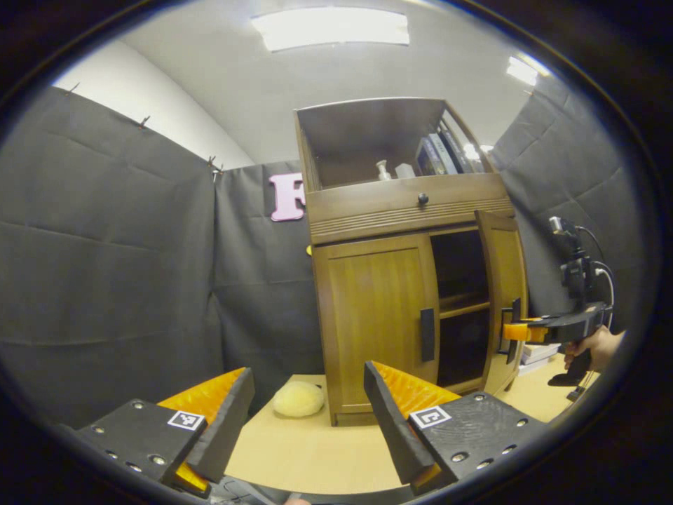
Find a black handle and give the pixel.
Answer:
(426, 334)

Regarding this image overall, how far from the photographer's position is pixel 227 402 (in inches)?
3.18

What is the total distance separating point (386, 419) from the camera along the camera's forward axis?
0.264 feet

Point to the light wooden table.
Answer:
[306, 456]

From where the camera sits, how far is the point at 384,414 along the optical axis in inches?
3.32

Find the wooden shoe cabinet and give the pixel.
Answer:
(404,211)

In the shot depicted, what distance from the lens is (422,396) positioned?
0.09 m

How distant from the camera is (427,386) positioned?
0.10 m
